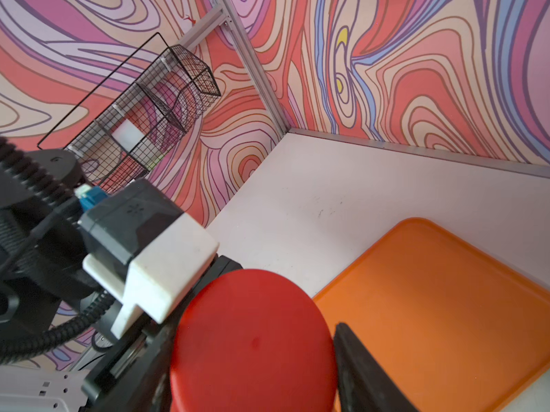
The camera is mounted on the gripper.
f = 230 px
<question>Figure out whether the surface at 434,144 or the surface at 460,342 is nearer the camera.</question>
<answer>the surface at 460,342</answer>
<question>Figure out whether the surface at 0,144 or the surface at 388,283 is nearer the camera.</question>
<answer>the surface at 0,144</answer>
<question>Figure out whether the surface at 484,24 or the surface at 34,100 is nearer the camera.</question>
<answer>the surface at 484,24</answer>
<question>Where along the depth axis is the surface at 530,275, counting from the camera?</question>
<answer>about 0.337 m</answer>
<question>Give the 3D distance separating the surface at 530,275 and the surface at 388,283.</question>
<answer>about 0.170 m</answer>
